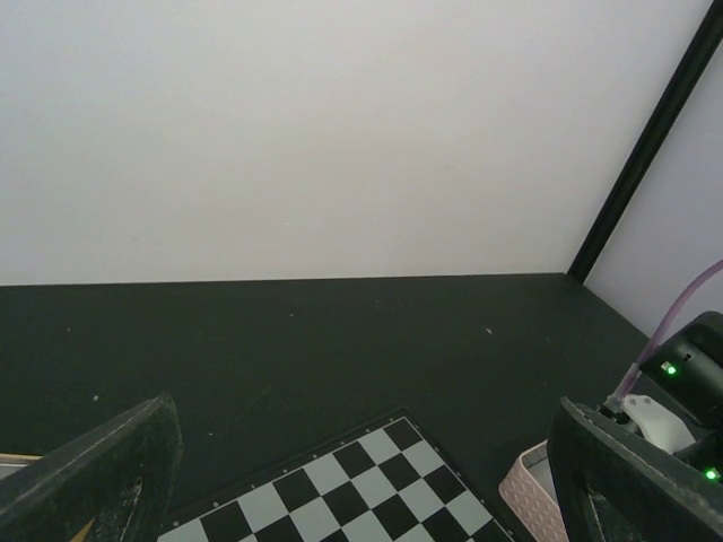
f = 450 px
Operator: I want to know how far the surface at (x=263, y=318) is from the camera.
Robot: roughly 23.3 in
Operator: Could you work out the distance between the surface at (x=46, y=252) and the surface at (x=632, y=333)?
Robot: roughly 35.5 in
Operator: Distance, the surface at (x=2, y=396) to the surface at (x=263, y=318)?
Robot: roughly 11.0 in
Operator: Please compare the surface at (x=2, y=396) and the surface at (x=171, y=76) and say which is nearer to the camera.
Robot: the surface at (x=2, y=396)
Operator: Tell which is farther away: the surface at (x=632, y=333) or the surface at (x=46, y=252).
Robot: the surface at (x=632, y=333)
